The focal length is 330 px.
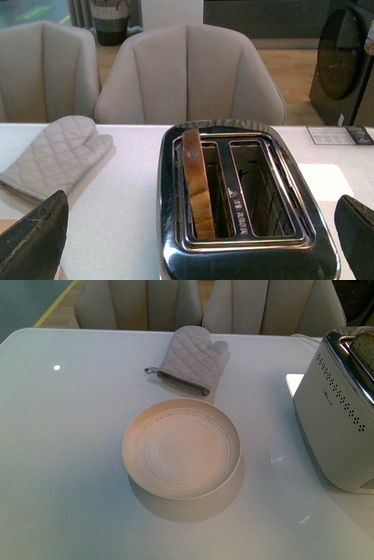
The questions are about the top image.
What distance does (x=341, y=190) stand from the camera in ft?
1.992

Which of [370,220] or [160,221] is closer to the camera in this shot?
[370,220]

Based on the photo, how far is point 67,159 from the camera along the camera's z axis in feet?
2.030

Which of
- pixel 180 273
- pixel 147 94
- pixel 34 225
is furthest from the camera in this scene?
pixel 147 94

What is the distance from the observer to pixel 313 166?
2.162 ft

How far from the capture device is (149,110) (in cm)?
90.3

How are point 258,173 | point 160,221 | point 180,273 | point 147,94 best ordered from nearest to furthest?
point 180,273, point 160,221, point 258,173, point 147,94

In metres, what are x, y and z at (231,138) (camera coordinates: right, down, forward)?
(0.055, -0.002, 0.403)

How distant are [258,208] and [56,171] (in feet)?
1.206

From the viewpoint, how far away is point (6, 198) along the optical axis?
57.1cm

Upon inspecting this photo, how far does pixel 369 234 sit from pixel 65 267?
1.526 feet

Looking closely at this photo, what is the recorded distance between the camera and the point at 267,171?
37.3 centimetres

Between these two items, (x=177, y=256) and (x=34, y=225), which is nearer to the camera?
(x=34, y=225)

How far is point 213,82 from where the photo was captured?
2.952ft

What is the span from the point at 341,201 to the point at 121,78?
0.797 meters

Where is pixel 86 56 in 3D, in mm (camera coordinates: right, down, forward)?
(-282, -233, 887)

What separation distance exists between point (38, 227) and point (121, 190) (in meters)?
0.524

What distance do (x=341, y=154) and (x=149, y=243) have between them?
0.446 meters

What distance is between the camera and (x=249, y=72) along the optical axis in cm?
86.8

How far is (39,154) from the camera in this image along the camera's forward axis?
24.58 inches

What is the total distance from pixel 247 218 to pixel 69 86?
0.782m

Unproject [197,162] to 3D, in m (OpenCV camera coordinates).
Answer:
(0.010, 0.021, 0.304)
